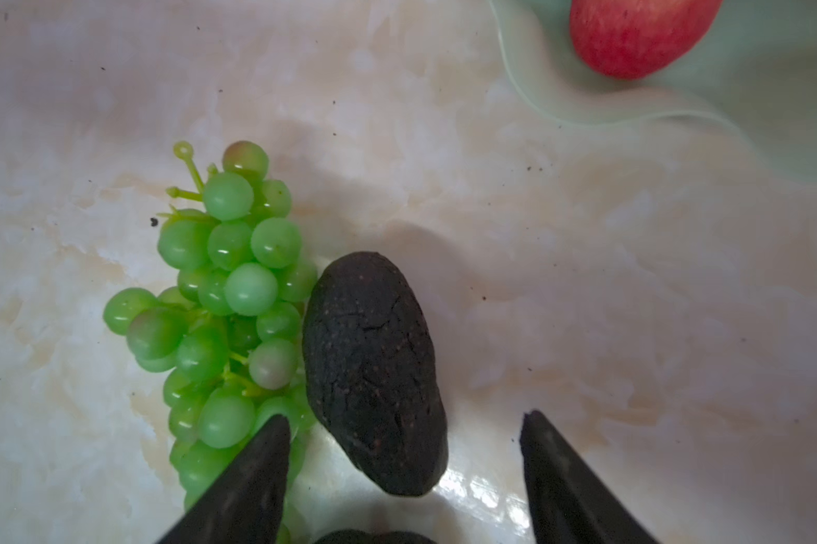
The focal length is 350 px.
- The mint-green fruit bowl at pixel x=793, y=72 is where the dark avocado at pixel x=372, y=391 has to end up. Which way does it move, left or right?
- Right.
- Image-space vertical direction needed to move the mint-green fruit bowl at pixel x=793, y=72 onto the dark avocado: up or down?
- Down.
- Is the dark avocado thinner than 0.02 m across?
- No.
